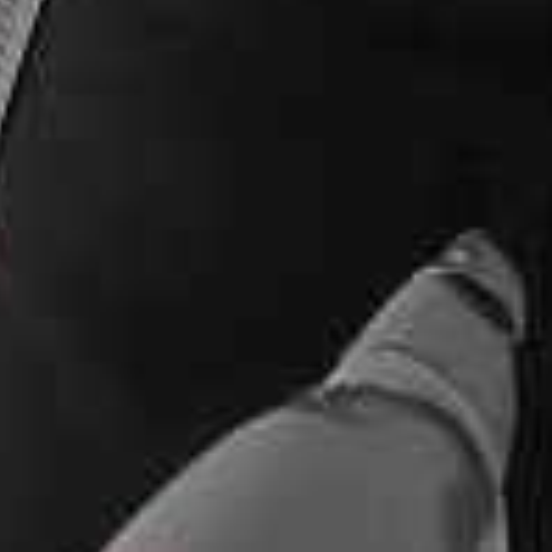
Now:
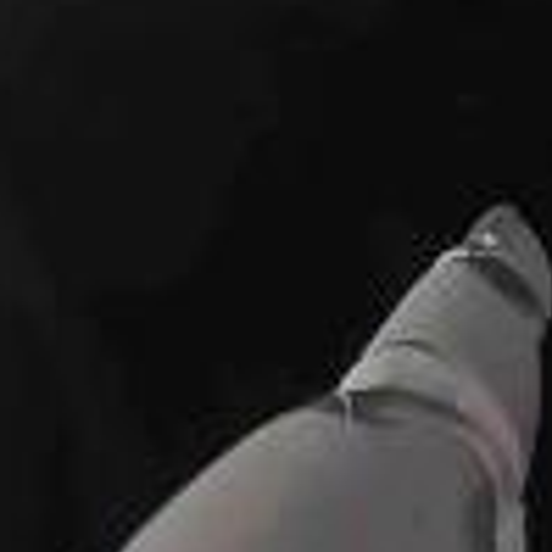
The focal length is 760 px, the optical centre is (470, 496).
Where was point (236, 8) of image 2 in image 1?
[312, 135]
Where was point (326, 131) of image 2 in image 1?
[424, 232]
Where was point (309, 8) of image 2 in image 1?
[383, 113]
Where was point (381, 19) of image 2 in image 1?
[457, 102]
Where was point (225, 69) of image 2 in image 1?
[313, 199]
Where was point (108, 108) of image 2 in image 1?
[206, 270]
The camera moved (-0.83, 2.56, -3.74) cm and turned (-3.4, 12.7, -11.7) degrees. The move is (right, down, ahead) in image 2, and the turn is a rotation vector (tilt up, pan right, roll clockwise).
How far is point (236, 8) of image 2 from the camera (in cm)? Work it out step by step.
Same point in image 1: (312, 135)
Lens distortion: too large to triangulate
Depth ~ 74.9 cm
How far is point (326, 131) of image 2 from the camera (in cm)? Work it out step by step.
Same point in image 1: (424, 232)
Lens distortion: too large to triangulate
Depth ~ 70.7 cm
